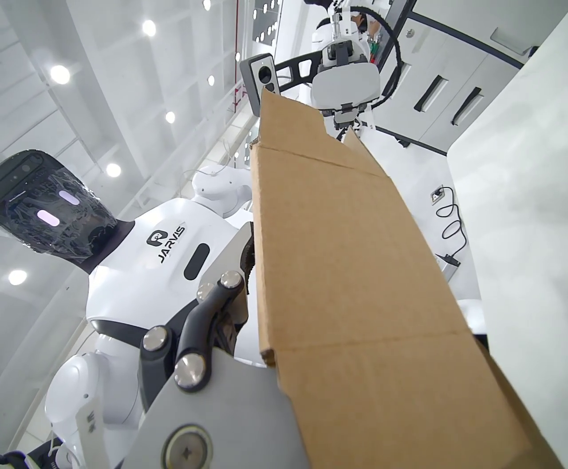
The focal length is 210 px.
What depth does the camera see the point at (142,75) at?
12.8 feet
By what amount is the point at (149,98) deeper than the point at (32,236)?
12.6 feet
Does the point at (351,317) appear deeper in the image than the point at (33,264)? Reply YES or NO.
NO
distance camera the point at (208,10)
15.4 feet
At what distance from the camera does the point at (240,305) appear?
0.3 feet
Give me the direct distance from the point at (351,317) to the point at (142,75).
17.9 feet
